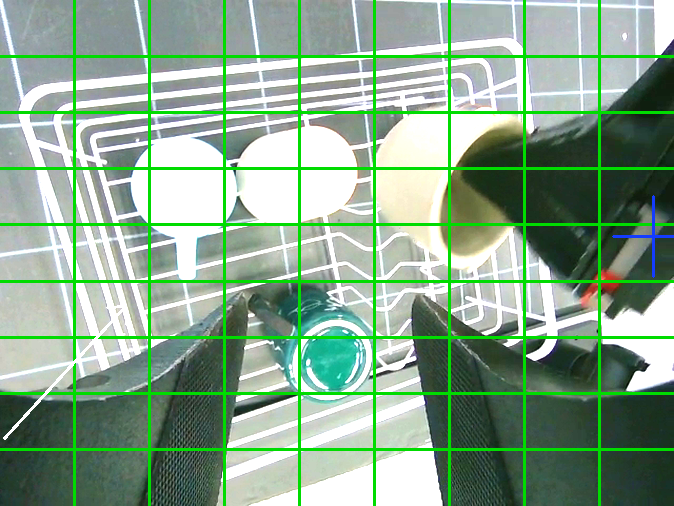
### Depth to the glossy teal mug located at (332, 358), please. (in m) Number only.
0.350

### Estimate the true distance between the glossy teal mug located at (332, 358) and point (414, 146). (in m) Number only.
0.226

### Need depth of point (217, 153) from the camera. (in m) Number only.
0.294

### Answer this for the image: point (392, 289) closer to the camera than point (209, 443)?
no

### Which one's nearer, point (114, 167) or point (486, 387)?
point (486, 387)

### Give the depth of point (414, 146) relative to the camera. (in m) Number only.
0.171

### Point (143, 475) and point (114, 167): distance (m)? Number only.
0.372

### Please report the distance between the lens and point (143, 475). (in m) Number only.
0.068

